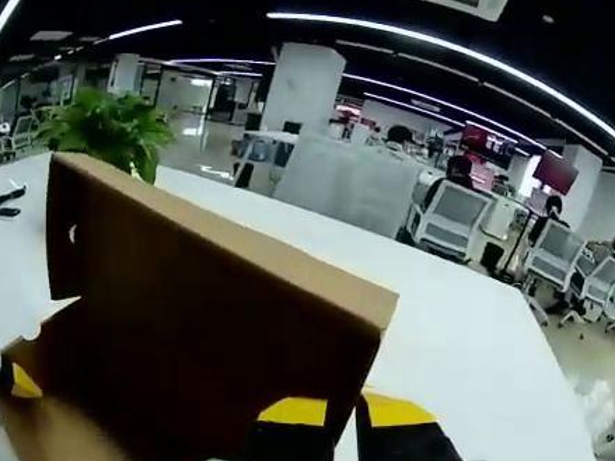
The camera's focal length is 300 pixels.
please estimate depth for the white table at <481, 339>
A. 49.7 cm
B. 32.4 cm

A

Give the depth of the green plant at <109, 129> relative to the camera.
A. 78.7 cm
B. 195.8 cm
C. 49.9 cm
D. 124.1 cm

C

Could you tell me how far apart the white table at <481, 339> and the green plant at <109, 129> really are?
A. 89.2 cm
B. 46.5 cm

A

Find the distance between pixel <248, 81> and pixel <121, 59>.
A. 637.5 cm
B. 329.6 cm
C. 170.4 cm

B

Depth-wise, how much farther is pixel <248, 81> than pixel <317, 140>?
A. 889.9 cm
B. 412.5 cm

B

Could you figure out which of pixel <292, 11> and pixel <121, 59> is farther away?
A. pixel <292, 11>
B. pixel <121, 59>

B

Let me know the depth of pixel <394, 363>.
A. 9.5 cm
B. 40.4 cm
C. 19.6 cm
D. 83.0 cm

B

